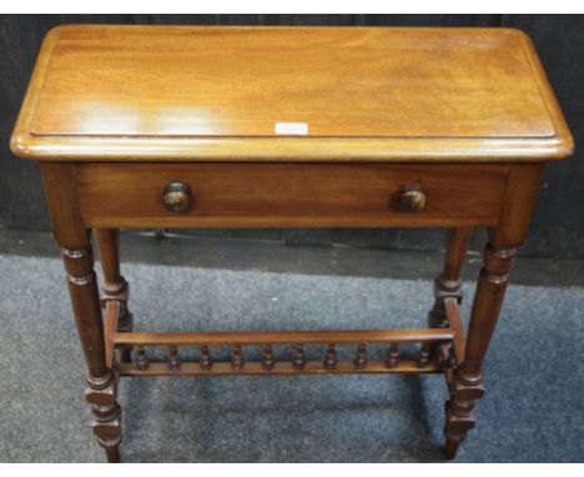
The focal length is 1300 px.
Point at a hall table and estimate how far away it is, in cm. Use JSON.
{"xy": [291, 175], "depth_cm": 177.7}
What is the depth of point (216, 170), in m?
1.77
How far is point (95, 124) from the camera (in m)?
1.76
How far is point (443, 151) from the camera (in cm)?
173.9
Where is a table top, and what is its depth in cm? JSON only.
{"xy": [291, 95], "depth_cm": 182.9}
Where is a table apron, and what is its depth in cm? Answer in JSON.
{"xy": [293, 195], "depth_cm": 179.8}
